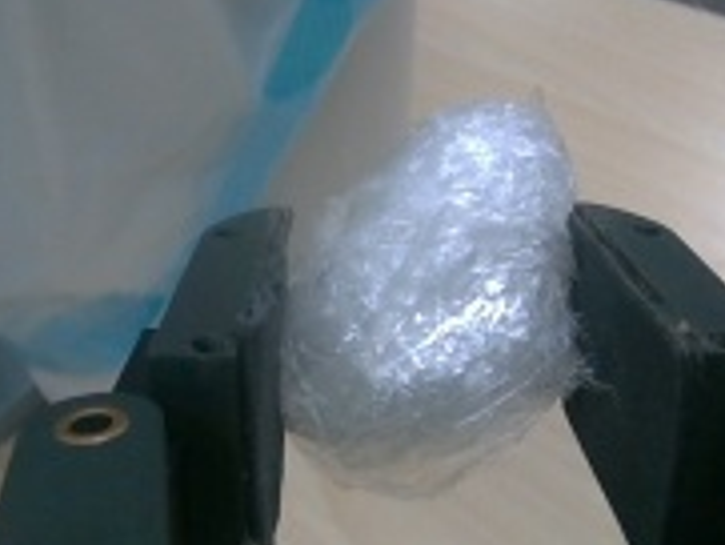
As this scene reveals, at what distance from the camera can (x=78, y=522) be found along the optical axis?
57 millimetres

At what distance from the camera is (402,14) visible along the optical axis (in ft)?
0.903

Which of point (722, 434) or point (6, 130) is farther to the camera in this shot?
point (6, 130)

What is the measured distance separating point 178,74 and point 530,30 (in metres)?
0.305

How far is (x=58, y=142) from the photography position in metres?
0.196

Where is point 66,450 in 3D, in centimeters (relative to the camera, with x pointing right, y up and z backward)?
(-2.2, -1.3, -6.4)

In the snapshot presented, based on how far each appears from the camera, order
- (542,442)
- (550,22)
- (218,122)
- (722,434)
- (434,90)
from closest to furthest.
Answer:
(722,434) → (218,122) → (542,442) → (434,90) → (550,22)

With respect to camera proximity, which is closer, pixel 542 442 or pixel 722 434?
pixel 722 434

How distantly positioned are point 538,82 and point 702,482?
376mm

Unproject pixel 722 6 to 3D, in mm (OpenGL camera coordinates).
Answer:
(697, 516, -1659)

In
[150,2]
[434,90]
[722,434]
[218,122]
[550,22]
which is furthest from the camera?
[550,22]

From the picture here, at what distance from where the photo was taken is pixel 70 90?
18.9 cm

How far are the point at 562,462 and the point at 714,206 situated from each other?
143 mm

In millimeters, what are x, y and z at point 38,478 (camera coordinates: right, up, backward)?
(-22, -14, -61)

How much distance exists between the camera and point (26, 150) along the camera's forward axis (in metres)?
0.194

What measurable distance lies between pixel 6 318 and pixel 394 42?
144mm

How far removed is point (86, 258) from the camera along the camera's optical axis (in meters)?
0.223

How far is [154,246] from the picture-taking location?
0.755 ft

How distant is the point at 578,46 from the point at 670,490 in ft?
1.338

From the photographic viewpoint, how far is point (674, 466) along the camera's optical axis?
0.072m

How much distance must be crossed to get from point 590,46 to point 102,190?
0.315 meters

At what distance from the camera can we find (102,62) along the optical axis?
0.616 feet
